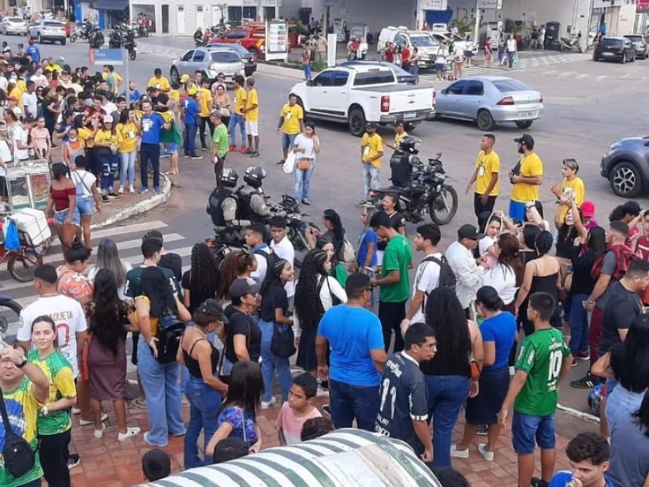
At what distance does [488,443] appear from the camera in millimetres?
6835

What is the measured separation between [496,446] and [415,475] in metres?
3.91

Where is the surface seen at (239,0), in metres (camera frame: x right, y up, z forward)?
(-6.15, 17.53, 60.85)

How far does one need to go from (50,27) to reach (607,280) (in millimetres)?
49451

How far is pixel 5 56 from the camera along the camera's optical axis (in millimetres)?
27410

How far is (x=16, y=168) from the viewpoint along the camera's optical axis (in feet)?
39.6

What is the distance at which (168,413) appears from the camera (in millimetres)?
7060

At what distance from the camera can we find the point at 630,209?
914cm

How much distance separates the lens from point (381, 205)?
10.3 meters

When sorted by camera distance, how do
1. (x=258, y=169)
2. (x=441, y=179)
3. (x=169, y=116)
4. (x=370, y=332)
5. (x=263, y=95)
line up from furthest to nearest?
(x=263, y=95)
(x=169, y=116)
(x=441, y=179)
(x=258, y=169)
(x=370, y=332)

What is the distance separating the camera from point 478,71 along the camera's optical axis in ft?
130

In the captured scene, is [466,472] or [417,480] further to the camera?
[466,472]

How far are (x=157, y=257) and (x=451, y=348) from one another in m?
2.63

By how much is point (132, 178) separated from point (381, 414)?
408 inches

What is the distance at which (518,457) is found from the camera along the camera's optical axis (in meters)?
6.43

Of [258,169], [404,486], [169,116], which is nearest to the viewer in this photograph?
[404,486]

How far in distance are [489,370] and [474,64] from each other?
37.3 m

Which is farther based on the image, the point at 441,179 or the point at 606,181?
the point at 606,181

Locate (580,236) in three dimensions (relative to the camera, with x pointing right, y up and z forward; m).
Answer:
(2.61, 0.08, 8.87)

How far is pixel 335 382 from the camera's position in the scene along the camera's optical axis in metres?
6.23

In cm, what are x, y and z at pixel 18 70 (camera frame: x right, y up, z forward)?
(-840, 476, 2273)

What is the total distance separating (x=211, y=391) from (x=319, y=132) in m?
16.0

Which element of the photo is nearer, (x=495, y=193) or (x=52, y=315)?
(x=52, y=315)
